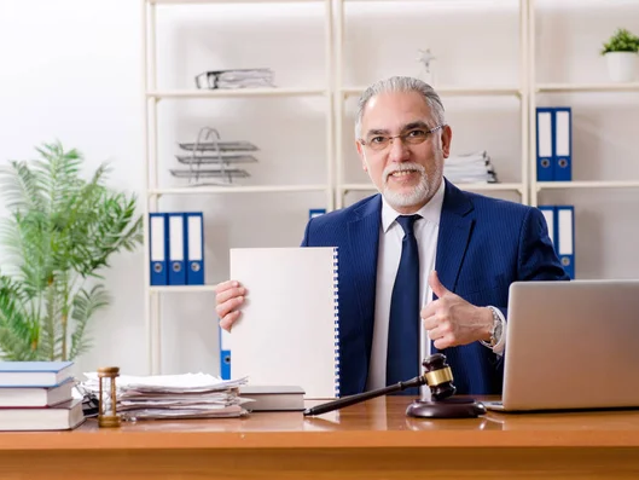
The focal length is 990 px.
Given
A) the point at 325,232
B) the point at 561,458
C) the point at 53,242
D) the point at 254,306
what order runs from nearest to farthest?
the point at 561,458 < the point at 254,306 < the point at 325,232 < the point at 53,242

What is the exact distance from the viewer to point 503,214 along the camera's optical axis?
8.43ft

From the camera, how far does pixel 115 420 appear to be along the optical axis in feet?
5.53

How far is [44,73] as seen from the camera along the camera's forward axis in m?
4.58

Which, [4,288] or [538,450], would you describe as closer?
[538,450]

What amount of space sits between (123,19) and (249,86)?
2.53 feet

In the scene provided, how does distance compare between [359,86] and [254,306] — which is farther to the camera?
[359,86]

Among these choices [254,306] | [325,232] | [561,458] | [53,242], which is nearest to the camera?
[561,458]

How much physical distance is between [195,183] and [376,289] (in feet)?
6.18

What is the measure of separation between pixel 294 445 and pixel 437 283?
561 millimetres

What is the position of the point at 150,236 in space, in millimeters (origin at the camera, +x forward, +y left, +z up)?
(4191, 718, 15)

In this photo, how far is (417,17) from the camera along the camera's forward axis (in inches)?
176

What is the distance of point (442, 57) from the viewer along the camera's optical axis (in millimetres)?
4482

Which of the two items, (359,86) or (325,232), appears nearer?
(325,232)

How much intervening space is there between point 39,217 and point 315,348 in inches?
99.2

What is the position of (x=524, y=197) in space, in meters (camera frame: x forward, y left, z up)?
(4.16, -0.87, 0.18)

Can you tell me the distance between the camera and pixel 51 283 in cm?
431

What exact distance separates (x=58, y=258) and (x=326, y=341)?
239cm

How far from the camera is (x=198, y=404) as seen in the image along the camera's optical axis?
1767 mm

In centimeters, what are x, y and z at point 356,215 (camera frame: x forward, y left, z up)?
(270, -10, 7)

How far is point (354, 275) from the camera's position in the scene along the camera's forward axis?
8.45 ft

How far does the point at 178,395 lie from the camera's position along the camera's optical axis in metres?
1.76

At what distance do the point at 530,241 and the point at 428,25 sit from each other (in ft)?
7.14
